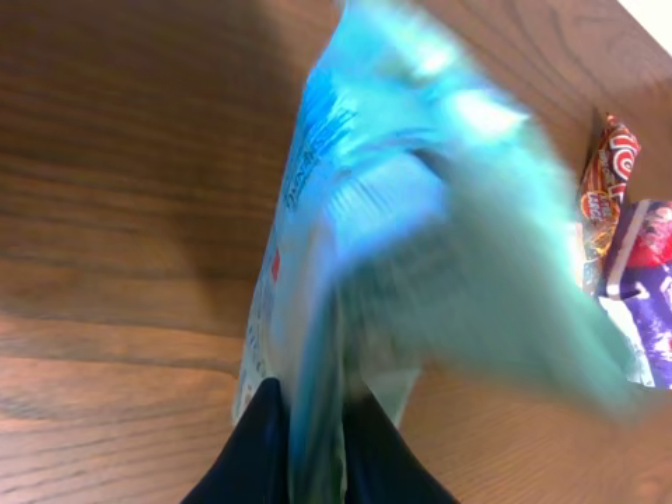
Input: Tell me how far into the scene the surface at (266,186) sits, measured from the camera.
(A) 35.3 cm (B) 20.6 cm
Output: B
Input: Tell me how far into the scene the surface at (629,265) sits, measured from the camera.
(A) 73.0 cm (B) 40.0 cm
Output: B
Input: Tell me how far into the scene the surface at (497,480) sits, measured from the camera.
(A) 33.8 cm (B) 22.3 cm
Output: A
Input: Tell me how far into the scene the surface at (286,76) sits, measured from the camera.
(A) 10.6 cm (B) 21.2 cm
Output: B
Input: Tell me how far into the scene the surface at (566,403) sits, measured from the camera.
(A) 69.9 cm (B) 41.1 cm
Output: B
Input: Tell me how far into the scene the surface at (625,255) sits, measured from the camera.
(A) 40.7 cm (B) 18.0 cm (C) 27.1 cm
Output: A
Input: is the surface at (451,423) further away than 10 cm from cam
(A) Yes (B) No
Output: A
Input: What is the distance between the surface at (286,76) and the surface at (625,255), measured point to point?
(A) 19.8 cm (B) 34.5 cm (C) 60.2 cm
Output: B
